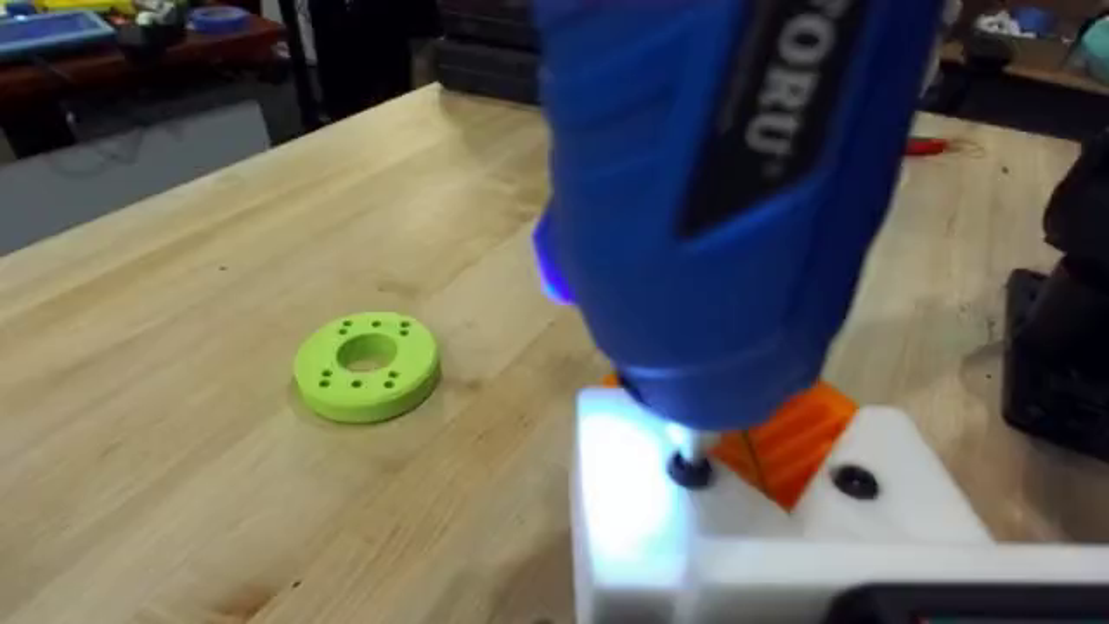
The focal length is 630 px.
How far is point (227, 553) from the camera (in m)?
0.309
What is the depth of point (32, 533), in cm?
31.5
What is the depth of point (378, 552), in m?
0.313
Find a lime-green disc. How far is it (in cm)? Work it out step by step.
Location: (368, 361)
Endpoints: (295, 367), (437, 367)
Size in the image = 437 − 295 = 142 px
Actual size ≈ 8.7 cm
Depth = focal length × actual size ÷ size in the image = 630 × 8.7 ÷ 142 = 38.6 cm
